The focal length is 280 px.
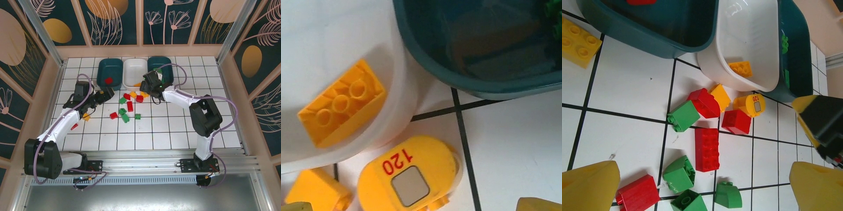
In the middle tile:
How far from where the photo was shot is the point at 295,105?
22.7 centimetres

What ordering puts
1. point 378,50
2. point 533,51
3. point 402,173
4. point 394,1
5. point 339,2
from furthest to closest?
point 339,2 > point 378,50 > point 533,51 > point 402,173 > point 394,1

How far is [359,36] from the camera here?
224mm

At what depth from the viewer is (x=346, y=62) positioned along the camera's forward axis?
222 mm

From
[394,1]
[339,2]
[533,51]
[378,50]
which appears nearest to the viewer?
[394,1]

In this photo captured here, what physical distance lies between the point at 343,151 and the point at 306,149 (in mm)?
96

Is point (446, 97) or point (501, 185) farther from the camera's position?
point (446, 97)

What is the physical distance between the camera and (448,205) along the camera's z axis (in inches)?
7.07

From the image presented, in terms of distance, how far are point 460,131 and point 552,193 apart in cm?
6.6

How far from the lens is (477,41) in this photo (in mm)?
192

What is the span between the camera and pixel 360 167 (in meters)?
0.202

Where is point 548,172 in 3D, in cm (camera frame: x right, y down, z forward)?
(7.6, 4.0, 16.8)

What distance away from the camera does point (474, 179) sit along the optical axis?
0.587 feet

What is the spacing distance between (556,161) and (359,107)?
0.129 meters

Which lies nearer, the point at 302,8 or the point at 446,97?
the point at 446,97

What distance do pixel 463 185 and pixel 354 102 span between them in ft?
0.301

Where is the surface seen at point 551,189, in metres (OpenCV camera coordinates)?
(0.077, 0.049, 0.166)

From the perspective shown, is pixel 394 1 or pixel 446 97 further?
pixel 446 97

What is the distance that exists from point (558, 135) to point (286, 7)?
0.818 ft

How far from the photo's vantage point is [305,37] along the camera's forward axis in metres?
0.239

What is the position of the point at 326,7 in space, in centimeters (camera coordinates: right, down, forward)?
(-8.3, -8.6, 24.0)

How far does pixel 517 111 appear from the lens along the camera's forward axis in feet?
0.592

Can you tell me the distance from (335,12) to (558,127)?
19.3 cm
